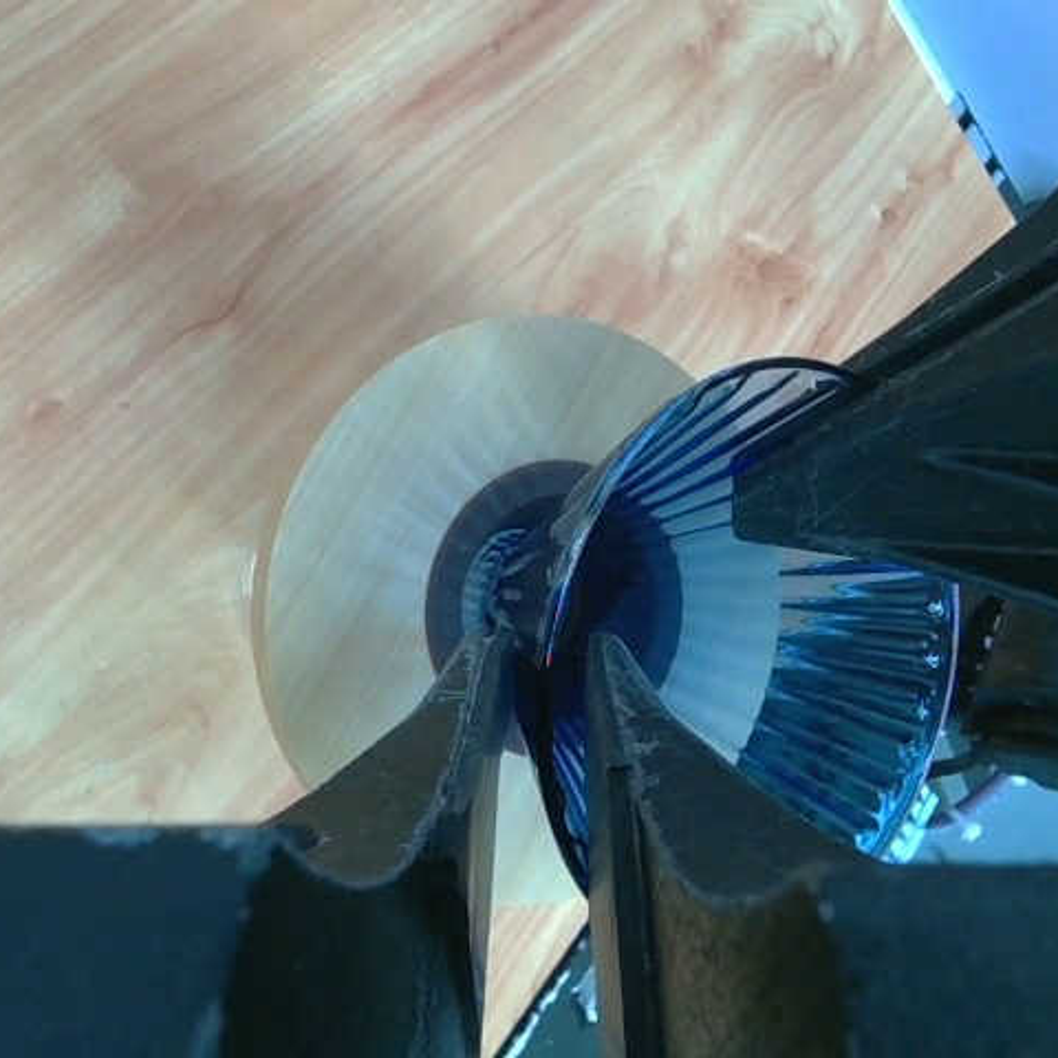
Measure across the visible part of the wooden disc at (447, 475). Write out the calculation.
True span: about 9.5 cm
Opposite edges: (263, 692), (580, 320)
Span in pixels = sqrt((580 - 263)^2 + (692 - 320)^2) = 489 px
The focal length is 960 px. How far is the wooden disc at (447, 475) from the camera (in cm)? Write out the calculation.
Distance from the camera = focal length * true span / span in pixels = 960 * 9.5 / 489 = 18.7 cm
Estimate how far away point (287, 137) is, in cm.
31.4
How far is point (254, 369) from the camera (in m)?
0.308
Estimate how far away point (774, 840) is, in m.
0.073
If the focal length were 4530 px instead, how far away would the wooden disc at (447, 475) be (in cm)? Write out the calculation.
Distance from the camera = focal length * true span / span in pixels = 4530 * 9.5 / 489 = 88.0 cm
